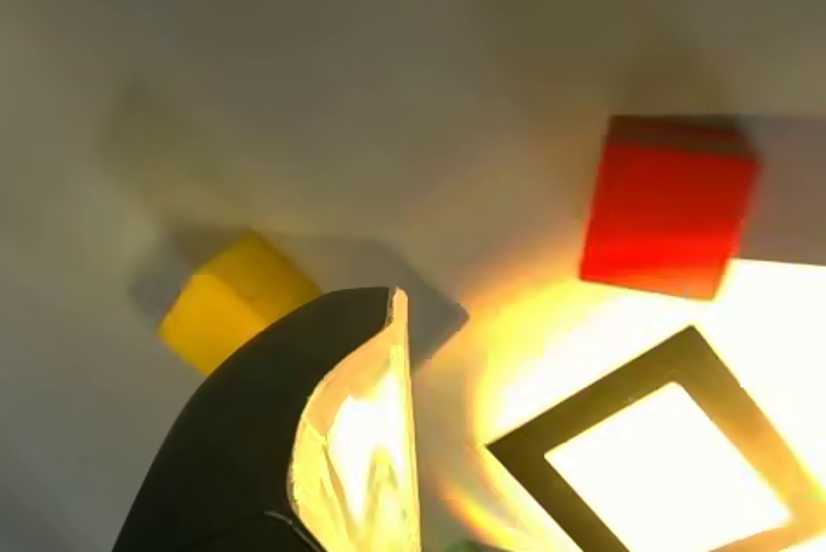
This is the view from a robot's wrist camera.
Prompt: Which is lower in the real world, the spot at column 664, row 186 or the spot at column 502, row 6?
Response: the spot at column 502, row 6

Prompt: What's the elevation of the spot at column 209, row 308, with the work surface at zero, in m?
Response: 0.036 m

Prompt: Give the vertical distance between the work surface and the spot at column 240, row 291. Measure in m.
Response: 0.033 m

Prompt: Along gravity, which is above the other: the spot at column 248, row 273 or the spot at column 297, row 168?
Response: the spot at column 248, row 273

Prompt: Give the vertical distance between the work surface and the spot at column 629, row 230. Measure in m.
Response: 0.031 m

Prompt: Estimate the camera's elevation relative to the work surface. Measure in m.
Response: 0.231 m

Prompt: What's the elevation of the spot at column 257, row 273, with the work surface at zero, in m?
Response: 0.019 m

